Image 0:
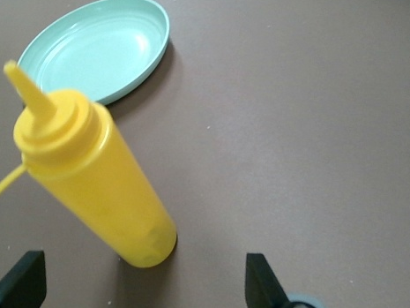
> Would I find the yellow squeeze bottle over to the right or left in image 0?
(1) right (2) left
2
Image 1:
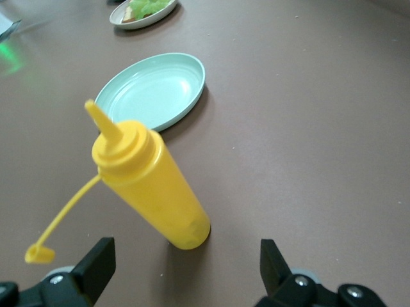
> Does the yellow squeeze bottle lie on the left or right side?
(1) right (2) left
2
